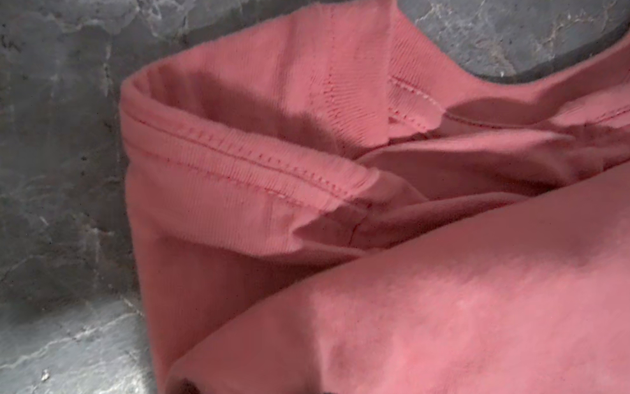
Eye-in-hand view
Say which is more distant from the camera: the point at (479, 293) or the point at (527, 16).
the point at (527, 16)
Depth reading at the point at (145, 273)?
around 11.5 centimeters
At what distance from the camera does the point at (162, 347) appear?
around 11.7 centimeters
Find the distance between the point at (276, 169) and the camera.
around 12.0 centimeters
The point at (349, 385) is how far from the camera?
around 12.1 centimeters
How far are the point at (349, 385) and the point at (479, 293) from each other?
around 4.7 centimeters
